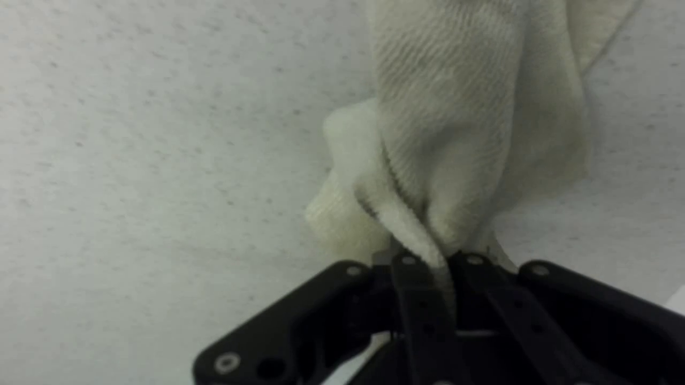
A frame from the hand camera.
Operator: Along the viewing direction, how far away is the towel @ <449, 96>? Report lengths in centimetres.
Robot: 11.7 centimetres
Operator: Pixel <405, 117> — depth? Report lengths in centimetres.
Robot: 12.2 centimetres
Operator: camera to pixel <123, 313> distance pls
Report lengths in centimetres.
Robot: 26.1 centimetres
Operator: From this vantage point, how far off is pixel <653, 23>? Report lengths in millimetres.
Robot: 157 millimetres
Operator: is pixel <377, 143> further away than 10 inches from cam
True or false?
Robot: false
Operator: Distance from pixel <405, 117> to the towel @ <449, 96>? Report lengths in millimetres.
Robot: 14 millimetres
